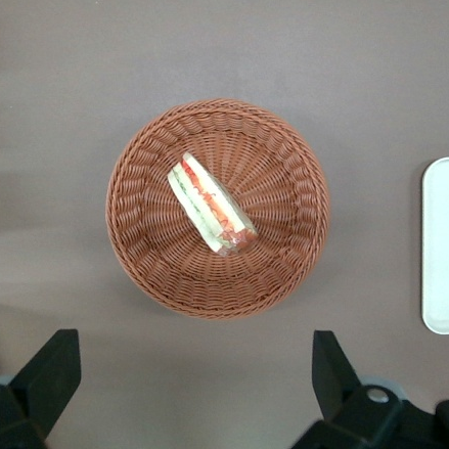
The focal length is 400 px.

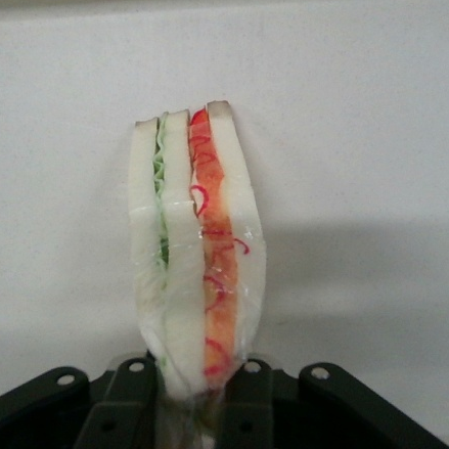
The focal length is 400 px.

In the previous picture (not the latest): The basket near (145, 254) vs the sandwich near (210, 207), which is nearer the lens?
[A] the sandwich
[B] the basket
[A]
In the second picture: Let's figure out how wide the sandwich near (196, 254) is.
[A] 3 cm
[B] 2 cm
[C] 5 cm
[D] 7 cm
[C]
